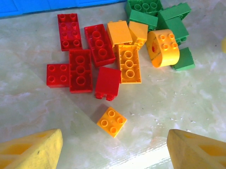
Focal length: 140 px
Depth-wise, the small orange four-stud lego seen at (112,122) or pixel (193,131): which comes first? It's the small orange four-stud lego seen at (112,122).
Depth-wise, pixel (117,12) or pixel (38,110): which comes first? It's pixel (38,110).
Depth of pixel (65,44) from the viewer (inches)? The camera is 8.2 inches from pixel (65,44).
